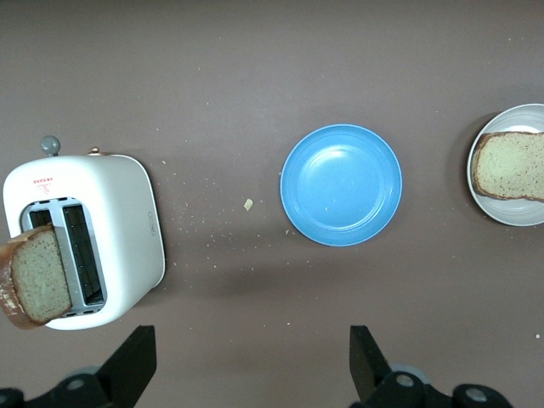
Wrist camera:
If you swept your gaze across the photo from one side edge to the other, which edge, right or left, should you start from to reach the toaster as late as possible?
Right
After a left-right mirror of this image, would the toaster sit in the right or left half?
Right
